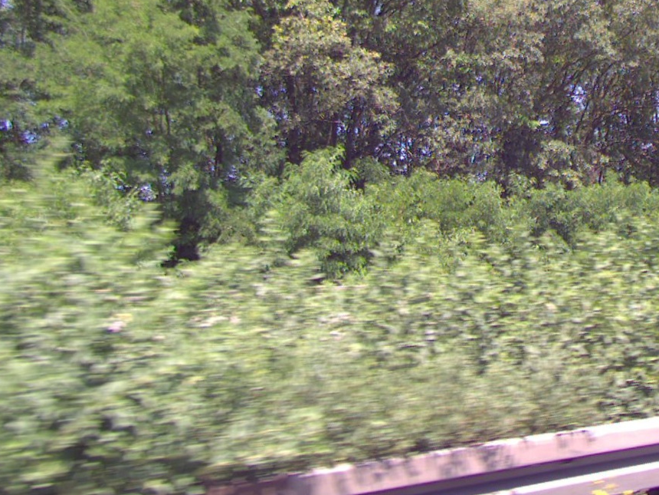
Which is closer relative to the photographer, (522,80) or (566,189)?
(566,189)

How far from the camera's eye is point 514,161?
128 feet

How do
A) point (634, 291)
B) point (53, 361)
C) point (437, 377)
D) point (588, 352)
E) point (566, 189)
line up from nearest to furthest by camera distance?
1. point (53, 361)
2. point (437, 377)
3. point (588, 352)
4. point (634, 291)
5. point (566, 189)

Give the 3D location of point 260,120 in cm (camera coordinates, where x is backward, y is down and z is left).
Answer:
(-2818, -443, 238)

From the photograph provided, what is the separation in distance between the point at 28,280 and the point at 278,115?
30758 millimetres

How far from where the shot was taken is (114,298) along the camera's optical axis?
2498 millimetres

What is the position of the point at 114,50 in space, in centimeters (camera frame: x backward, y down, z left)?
(-2480, -590, 654)

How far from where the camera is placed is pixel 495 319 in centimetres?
370

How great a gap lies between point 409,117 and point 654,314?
31.9 metres

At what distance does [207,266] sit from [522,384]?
4.65 ft

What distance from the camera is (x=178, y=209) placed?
27858 mm

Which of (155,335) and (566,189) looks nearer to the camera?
(155,335)

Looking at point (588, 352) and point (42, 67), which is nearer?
point (588, 352)

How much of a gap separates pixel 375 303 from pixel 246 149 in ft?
94.8

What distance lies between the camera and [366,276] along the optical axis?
142 inches

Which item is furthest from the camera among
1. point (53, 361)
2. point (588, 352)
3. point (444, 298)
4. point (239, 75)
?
point (239, 75)

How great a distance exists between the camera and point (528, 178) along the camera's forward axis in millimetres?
33039

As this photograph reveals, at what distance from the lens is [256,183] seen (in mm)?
26522

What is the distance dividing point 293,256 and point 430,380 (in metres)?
1.13

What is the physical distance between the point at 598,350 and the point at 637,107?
43658mm

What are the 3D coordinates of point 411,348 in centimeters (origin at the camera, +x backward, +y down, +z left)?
(-338, 44, -38)

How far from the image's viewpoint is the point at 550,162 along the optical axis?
34.7 meters

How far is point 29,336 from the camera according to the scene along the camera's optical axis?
8.10 ft
